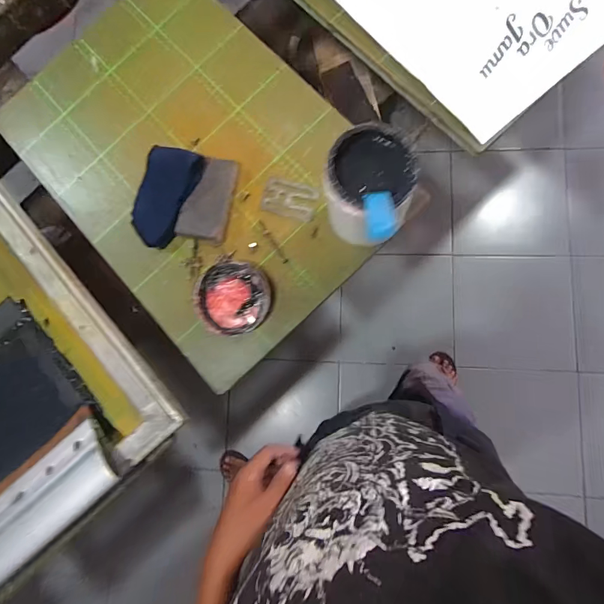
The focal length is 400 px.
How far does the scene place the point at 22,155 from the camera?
631 millimetres

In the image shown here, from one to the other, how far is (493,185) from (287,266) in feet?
4.096

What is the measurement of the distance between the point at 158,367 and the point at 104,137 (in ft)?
2.713

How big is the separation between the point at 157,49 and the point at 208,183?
25.2 centimetres

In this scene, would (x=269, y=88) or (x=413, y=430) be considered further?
(x=269, y=88)

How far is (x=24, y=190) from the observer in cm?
101.1

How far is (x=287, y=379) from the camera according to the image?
1464mm

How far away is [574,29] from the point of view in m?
0.543

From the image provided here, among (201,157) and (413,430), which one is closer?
(413,430)

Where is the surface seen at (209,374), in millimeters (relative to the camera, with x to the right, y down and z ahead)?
(-126, 99, 544)

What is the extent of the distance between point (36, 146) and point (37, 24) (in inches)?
9.10

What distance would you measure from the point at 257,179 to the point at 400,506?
1.488ft

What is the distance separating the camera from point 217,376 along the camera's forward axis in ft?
1.784

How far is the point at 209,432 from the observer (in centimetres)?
141.0

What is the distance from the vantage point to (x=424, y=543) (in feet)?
0.878

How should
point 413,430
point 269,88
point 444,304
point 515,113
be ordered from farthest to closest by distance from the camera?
1. point 444,304
2. point 269,88
3. point 515,113
4. point 413,430

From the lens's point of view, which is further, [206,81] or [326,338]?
[326,338]

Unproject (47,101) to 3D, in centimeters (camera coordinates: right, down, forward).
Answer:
(-40.8, -32.2, 63.9)

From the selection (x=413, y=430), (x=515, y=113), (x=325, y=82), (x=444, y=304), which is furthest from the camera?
(x=444, y=304)

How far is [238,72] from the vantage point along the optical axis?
610 millimetres

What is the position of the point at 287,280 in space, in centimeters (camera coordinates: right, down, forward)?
(-2.0, -3.0, 55.7)

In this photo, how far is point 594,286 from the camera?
4.292 feet

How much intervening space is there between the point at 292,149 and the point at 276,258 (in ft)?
0.543
